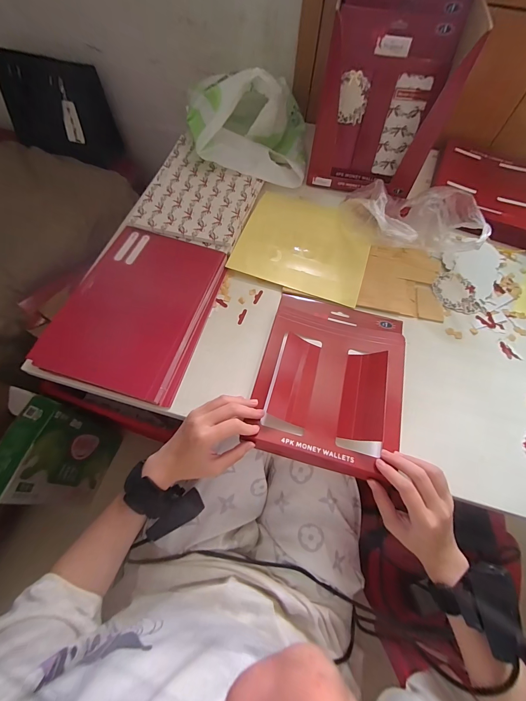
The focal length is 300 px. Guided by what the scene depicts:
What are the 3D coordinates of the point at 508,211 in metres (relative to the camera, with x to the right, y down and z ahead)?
(0.455, -0.257, 0.549)

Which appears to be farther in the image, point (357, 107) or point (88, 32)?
point (88, 32)

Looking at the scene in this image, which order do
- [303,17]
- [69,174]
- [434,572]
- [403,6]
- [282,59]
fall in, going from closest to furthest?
[434,572] < [403,6] < [303,17] < [282,59] < [69,174]

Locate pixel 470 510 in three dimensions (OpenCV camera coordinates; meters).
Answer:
(0.373, 0.287, 0.532)

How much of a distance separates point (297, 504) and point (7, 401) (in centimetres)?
61.2

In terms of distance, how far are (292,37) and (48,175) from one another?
61.6cm

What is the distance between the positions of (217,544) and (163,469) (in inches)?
5.90

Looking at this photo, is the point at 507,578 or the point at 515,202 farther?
the point at 515,202

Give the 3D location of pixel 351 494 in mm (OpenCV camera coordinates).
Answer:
(124, 203, 416)

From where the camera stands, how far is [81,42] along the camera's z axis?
67.4 cm

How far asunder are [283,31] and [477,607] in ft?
3.138

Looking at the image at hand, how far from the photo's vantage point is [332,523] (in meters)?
0.392

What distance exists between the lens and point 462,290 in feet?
1.605

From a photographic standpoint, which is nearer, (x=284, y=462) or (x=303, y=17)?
(x=284, y=462)

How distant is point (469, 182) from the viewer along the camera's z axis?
0.596m

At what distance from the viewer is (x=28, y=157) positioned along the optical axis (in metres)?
0.734

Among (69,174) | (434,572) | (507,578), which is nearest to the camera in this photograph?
(507,578)

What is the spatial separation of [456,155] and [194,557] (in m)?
0.901

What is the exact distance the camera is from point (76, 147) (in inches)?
31.23

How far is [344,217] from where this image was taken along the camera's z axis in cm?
55.6

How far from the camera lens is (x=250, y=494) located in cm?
43.0

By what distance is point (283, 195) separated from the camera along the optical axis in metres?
0.583

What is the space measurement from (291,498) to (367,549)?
252 millimetres
